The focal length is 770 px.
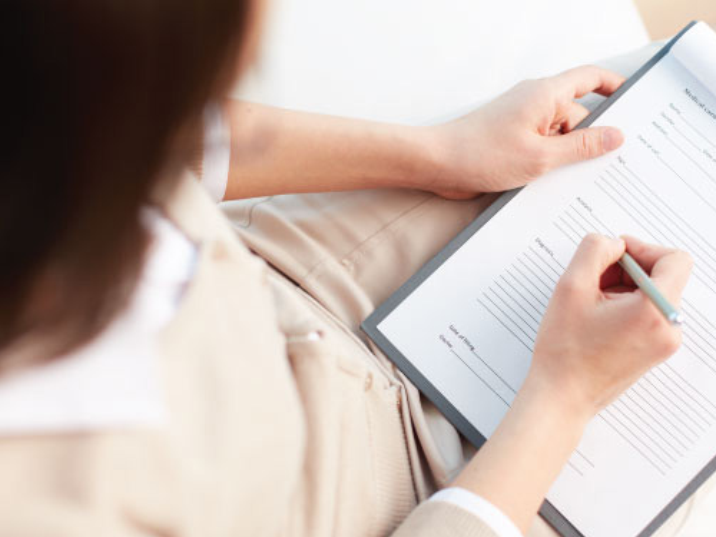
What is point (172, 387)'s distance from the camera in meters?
0.40

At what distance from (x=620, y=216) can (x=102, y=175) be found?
1.63ft

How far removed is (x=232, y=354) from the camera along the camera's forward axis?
432mm

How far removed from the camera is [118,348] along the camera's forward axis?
37 centimetres

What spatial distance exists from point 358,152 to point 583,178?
199 millimetres

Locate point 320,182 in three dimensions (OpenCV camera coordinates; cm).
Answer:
(-3, -8, 68)

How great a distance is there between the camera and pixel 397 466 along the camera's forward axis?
23.0 inches

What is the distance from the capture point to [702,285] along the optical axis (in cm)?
64

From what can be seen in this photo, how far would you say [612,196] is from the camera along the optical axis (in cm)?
66

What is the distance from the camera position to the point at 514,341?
0.64 m

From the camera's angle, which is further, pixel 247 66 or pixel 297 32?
pixel 297 32

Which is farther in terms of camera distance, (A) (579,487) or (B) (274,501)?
(A) (579,487)

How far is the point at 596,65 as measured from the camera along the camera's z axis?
72cm

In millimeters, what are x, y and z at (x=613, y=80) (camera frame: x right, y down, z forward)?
(236, -173, 703)

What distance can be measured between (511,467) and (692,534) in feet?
0.80

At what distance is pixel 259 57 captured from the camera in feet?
1.28

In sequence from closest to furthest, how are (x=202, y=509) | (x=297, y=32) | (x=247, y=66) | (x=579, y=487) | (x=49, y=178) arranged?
(x=49, y=178) < (x=247, y=66) < (x=202, y=509) < (x=579, y=487) < (x=297, y=32)

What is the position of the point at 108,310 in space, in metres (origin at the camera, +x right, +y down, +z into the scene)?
(-0.11, 0.02, 0.34)

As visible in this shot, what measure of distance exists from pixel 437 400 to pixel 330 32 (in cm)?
46

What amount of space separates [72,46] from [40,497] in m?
0.21

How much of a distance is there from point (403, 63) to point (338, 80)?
0.08 meters

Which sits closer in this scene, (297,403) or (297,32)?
(297,403)

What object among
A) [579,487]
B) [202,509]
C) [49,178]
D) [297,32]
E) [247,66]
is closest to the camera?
[49,178]
